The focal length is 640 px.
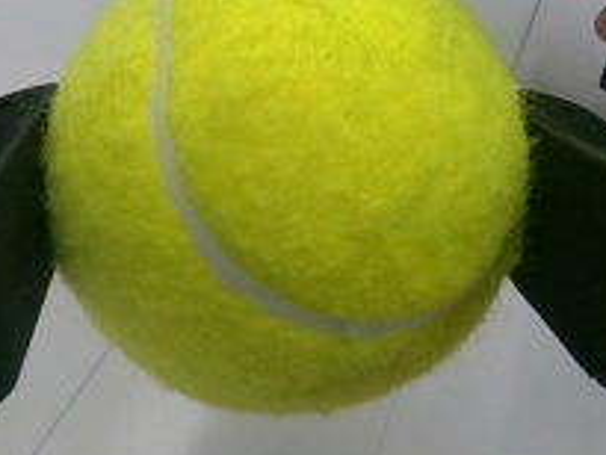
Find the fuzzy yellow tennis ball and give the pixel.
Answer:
(288, 163)

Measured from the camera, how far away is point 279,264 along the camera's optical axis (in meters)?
0.071

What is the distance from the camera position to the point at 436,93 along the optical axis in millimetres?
74

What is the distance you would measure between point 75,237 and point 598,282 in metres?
0.065

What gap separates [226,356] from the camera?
0.077m

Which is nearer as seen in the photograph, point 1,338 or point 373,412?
point 1,338

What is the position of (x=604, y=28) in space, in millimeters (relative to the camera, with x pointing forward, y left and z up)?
(274, -124, 83)

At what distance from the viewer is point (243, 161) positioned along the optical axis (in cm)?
6.9

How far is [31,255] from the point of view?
86 millimetres

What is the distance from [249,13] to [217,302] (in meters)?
0.033

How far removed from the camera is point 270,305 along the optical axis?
0.073 meters

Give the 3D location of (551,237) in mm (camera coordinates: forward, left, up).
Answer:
(89, -33, -1)

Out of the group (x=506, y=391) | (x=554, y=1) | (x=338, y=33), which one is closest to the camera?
(x=338, y=33)

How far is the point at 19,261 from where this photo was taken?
8.1 centimetres

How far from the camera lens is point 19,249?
0.080 m

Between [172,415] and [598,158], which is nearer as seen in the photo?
[598,158]

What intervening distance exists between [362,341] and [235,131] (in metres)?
0.029
